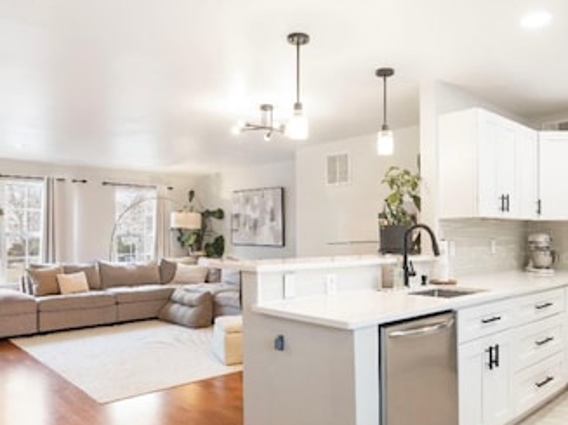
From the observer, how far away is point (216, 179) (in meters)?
9.62

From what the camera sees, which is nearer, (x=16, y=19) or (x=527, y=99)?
(x=16, y=19)

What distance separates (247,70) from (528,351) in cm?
275

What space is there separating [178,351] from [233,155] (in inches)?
129

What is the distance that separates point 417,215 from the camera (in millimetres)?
4202

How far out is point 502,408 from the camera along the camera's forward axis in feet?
9.19

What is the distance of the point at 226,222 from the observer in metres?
9.39

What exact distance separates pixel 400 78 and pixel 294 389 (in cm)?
258

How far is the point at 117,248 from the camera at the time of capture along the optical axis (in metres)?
9.00

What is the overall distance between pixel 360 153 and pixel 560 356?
3201mm

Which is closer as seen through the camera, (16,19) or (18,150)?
(16,19)

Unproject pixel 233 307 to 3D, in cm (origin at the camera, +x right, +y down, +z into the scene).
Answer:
(-64, 126, 649)

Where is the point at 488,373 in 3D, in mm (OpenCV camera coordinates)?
(1169, 920, 2696)

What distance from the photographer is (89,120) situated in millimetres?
5338

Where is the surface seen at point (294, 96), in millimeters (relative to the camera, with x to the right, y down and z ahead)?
(106, -1013, 4409)

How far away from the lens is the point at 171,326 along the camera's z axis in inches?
259

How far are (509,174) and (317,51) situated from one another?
1.81 m

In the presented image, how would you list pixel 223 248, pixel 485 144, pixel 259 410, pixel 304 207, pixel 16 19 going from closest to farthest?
1. pixel 259 410
2. pixel 16 19
3. pixel 485 144
4. pixel 304 207
5. pixel 223 248

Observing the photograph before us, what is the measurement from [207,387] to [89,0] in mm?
2965

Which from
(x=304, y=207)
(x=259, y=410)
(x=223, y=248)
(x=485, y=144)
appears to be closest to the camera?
(x=259, y=410)

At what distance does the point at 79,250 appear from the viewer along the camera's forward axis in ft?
28.0

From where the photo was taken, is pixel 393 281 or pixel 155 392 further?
pixel 155 392

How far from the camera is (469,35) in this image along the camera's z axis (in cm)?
298
